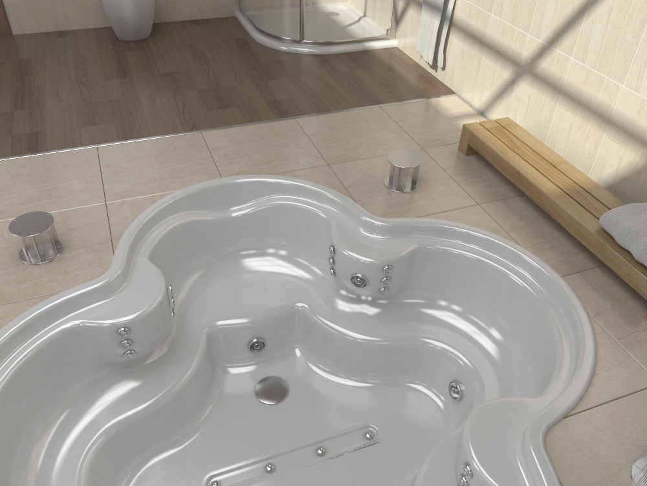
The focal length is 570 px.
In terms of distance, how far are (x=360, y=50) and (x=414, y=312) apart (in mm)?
2096

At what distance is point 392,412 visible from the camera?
2.40 metres

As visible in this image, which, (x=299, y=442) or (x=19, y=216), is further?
(x=299, y=442)

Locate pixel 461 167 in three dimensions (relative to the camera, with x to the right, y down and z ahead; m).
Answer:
(0.65, -0.36, 2.71)

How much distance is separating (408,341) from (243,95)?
1.70 m

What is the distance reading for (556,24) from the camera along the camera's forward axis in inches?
99.8

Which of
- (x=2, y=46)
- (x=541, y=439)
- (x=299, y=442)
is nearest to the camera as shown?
(x=541, y=439)

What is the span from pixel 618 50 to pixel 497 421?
1543mm

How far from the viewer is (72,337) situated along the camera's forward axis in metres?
1.95

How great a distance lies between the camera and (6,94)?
314cm

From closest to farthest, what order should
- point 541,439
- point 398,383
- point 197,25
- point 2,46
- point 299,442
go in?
point 541,439 → point 299,442 → point 398,383 → point 2,46 → point 197,25

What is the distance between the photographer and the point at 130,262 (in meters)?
2.15

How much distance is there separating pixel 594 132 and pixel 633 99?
23 cm

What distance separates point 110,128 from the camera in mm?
2885

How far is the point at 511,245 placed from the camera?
7.33ft

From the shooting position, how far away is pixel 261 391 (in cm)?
244

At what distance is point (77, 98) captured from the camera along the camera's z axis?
3.13 metres

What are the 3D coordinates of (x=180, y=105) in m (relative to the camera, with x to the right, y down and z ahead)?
(-0.78, -0.74, 3.11)

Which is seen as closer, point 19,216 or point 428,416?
point 19,216

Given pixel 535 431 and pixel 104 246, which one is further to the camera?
pixel 104 246

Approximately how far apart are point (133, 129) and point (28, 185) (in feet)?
2.03

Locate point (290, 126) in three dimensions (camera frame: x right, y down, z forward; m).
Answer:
(-0.17, -0.61, 2.98)

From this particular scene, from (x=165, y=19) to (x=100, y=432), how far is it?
3136mm
